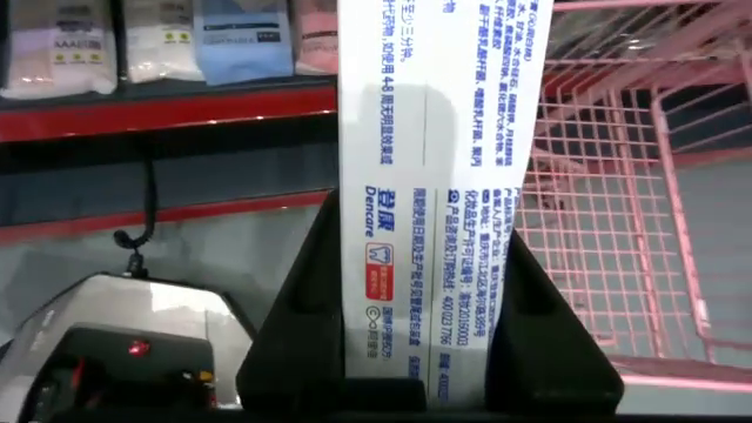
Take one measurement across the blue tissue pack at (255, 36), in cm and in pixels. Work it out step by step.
Actual span ≈ 12.3 cm
Opposite edges: (195, 44), (289, 33)
Span in the image = sqrt((289 - 195)^2 + (44 - 33)^2) = 95 px
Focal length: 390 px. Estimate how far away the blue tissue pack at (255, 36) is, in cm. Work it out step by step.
Distance from the camera = focal length * actual span / span in the image = 390 * 12.3 / 95 = 50.5 cm
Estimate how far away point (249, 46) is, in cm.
51.2
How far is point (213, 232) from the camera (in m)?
0.985
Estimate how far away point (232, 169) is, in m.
0.927
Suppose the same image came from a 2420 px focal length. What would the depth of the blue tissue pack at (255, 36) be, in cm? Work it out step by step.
Distance from the camera = focal length * actual span / span in the image = 2420 * 12.3 / 95 = 313.3 cm
